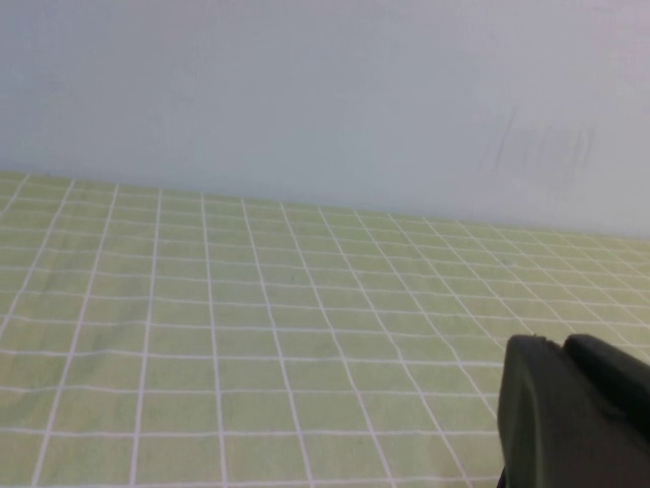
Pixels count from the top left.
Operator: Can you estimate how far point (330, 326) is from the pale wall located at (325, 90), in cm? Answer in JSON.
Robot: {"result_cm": 34.5}
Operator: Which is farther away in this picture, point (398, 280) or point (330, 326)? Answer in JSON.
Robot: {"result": "point (398, 280)"}
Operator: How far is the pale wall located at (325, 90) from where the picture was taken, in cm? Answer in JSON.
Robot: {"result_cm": 77.3}
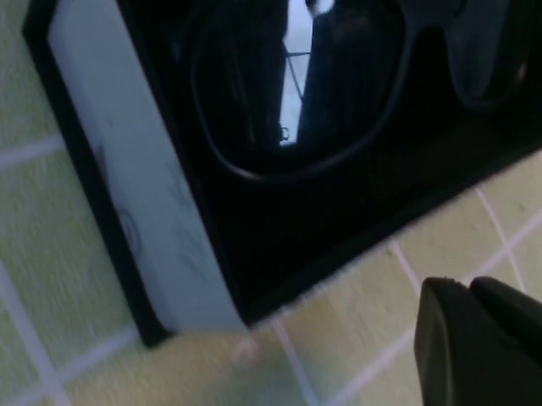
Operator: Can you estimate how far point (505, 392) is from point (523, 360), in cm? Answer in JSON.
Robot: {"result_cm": 1.2}
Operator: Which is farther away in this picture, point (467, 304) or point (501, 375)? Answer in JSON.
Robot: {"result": "point (467, 304)"}
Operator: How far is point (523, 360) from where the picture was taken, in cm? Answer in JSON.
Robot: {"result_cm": 7.5}
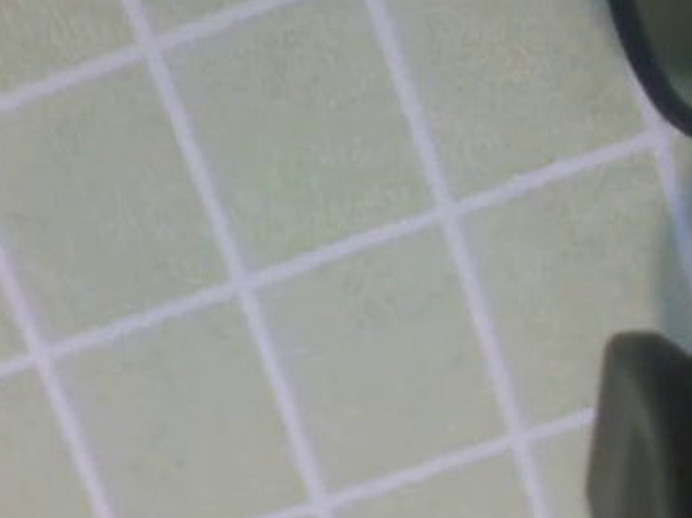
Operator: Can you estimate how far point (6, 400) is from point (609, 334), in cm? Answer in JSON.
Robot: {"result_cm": 11.5}
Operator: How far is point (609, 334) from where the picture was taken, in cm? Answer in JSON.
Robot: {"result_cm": 22.5}
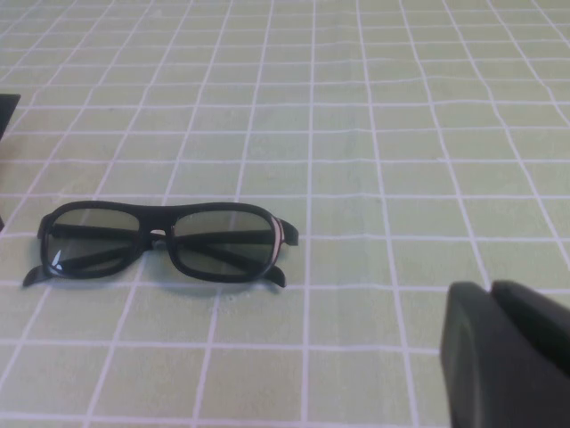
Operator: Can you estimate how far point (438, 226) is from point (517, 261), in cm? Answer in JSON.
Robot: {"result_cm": 4.9}
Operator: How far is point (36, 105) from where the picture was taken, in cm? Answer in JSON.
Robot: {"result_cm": 48.6}
